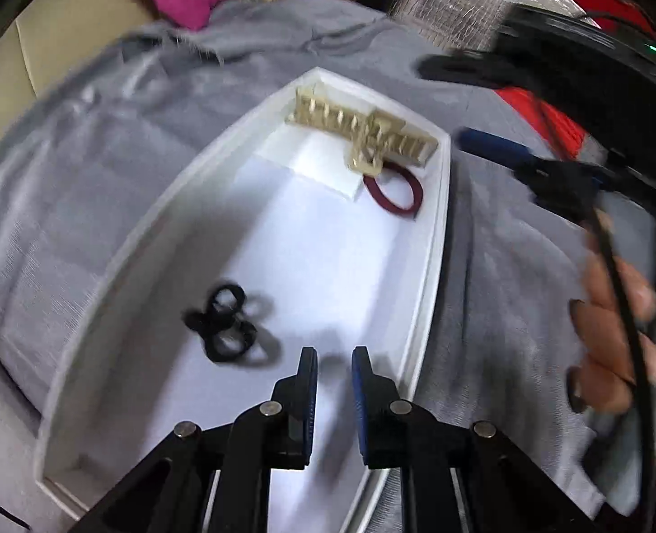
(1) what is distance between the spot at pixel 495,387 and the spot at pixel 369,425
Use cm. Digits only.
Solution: 13.5
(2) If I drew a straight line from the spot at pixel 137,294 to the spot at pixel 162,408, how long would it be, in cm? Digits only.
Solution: 5.5
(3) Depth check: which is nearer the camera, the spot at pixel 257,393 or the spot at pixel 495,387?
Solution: spot at pixel 257,393
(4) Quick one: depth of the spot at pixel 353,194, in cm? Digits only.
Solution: 18.8
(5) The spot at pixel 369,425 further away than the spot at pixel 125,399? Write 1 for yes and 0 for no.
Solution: 0
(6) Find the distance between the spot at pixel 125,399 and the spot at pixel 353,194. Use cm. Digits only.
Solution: 18.5
